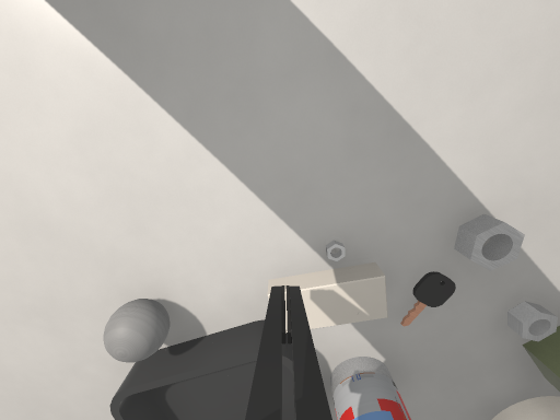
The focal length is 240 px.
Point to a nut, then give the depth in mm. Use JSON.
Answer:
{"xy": [338, 254], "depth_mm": 181}

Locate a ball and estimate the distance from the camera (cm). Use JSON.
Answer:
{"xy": [136, 330], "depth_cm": 16.2}

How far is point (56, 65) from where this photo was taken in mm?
145

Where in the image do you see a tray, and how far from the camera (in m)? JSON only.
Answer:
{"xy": [203, 391], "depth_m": 0.226}

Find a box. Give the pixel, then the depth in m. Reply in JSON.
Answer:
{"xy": [339, 294], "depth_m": 0.172}

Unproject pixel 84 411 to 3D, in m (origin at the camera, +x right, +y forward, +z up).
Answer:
(-0.195, 0.240, -0.202)

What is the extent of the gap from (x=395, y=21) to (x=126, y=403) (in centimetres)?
34.0

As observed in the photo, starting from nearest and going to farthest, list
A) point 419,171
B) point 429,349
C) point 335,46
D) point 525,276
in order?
point 335,46, point 419,171, point 525,276, point 429,349

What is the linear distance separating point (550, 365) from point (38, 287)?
415 mm

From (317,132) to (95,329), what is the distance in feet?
0.81

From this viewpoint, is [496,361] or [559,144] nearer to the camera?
[559,144]

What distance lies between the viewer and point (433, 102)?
0.15 metres

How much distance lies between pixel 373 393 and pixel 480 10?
26.4cm

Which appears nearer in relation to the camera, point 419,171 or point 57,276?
point 419,171

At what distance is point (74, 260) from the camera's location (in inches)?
7.36

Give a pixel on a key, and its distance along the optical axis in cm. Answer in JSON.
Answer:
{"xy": [430, 294], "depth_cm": 19.1}

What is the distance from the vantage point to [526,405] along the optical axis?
22.9cm

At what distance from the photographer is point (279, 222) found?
17.7 cm

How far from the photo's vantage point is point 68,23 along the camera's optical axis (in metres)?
0.14

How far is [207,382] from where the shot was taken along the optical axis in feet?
0.73

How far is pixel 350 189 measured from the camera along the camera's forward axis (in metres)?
0.17

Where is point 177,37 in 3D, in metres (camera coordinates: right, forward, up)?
(-0.060, 0.141, 0.101)
